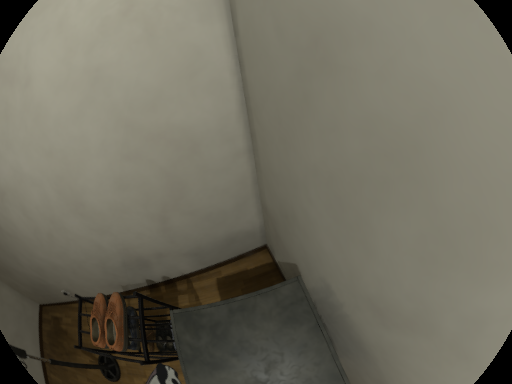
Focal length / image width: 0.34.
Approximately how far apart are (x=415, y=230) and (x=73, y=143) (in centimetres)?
89.5

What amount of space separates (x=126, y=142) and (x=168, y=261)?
0.845 metres

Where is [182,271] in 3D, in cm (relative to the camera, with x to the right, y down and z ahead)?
(-56.1, 60.7, 116.2)

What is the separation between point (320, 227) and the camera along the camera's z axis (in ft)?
1.286

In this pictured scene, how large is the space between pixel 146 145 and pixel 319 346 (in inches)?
32.29

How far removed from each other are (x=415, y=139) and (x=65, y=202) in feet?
3.539

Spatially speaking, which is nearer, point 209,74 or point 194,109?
point 209,74

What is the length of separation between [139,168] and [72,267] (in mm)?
1085

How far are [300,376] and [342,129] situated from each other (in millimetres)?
559

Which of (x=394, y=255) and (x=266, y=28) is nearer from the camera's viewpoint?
(x=394, y=255)

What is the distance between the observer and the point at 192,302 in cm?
110.1

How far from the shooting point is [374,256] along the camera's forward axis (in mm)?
229

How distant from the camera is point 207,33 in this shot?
14.13 inches

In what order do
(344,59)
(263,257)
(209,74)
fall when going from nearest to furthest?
(344,59), (209,74), (263,257)

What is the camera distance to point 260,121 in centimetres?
51.0

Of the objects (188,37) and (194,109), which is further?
(194,109)

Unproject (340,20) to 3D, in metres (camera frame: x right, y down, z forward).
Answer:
(0.099, -0.201, 0.117)

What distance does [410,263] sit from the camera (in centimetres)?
15.5

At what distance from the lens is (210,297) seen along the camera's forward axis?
1.128 m

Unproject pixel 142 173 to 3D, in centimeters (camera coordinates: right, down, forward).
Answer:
(-44.0, -7.2, 57.9)

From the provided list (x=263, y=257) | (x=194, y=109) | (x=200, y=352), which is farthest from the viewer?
(x=263, y=257)

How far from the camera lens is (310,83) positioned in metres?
0.233

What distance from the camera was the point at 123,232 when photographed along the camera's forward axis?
27.91 inches
